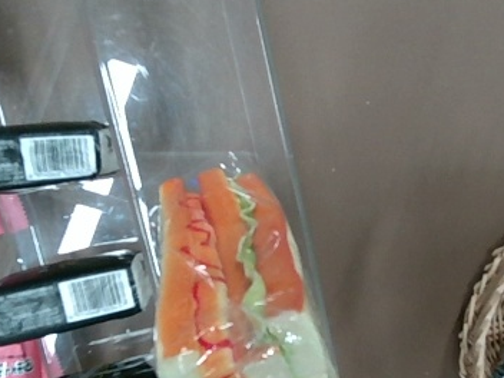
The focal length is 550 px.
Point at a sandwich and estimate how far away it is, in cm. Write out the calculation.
Location: (242, 362)
Opposite edges: (156, 349), (308, 302)
Size in pixels = sqrt((308 - 156)^2 + (349 - 302)^2) = 159 px
Real size ≈ 4.7 cm
Distance from the camera = focal length * real size / size in pixels = 550 * 4.7 / 159 = 16.3 cm
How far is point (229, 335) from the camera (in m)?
0.166
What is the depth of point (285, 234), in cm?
20.2
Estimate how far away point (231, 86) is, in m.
0.398
